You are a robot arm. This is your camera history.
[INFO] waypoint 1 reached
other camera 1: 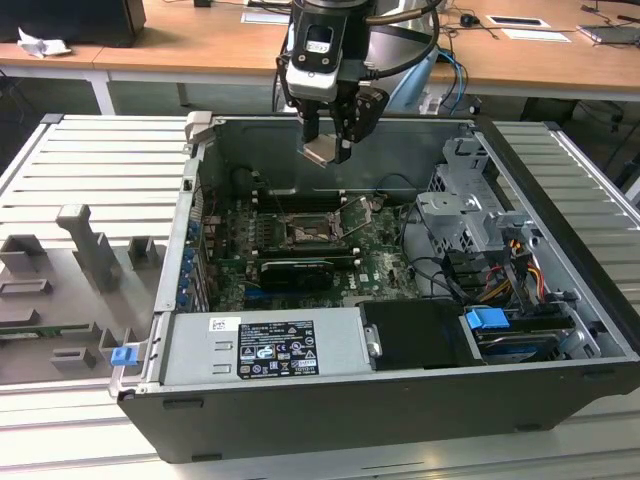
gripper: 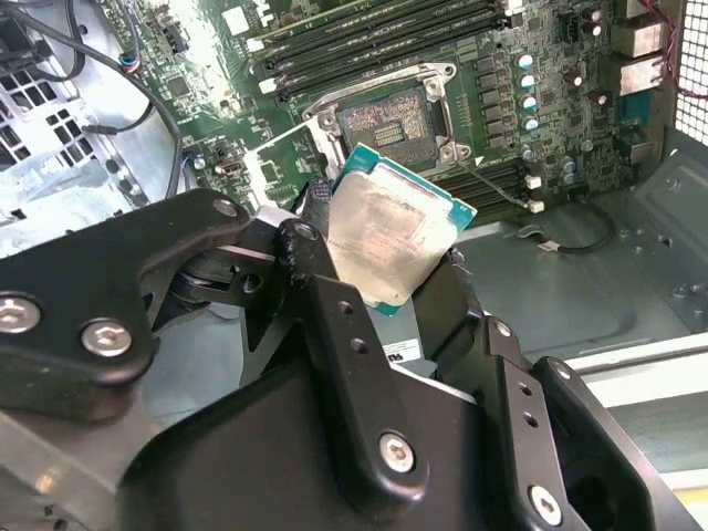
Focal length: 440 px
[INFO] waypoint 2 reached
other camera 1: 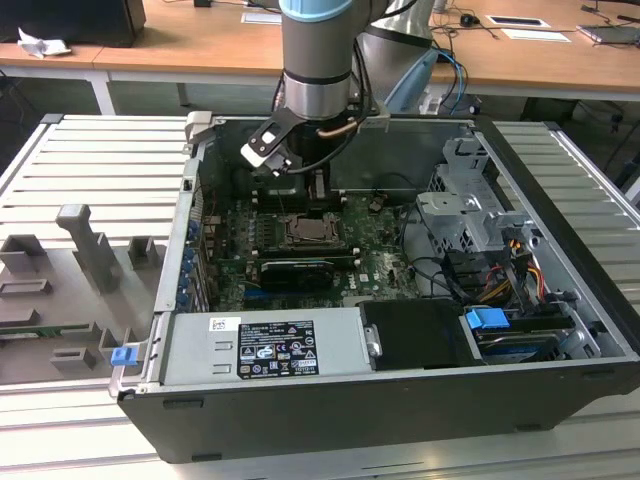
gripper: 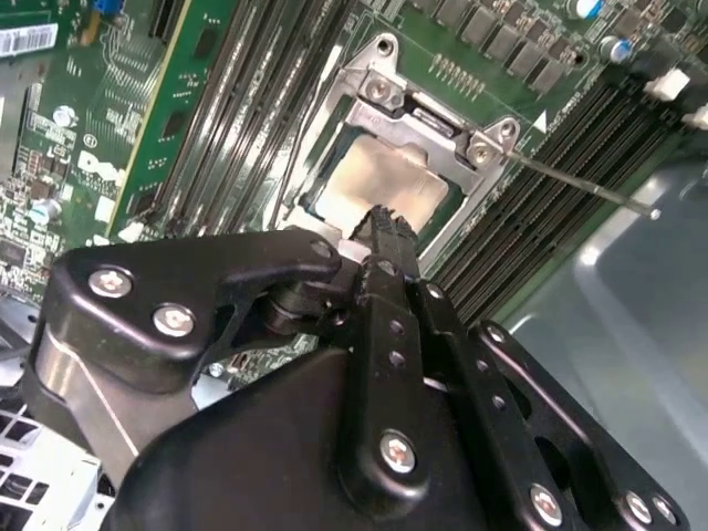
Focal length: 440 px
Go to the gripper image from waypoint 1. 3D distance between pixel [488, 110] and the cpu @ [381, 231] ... 18.5 cm
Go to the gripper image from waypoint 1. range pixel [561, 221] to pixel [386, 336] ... 15.4 cm
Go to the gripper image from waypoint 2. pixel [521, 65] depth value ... 14.9 cm
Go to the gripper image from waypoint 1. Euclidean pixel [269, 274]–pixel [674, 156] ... 26.5 cm
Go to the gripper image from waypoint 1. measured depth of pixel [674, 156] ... 25.5 cm
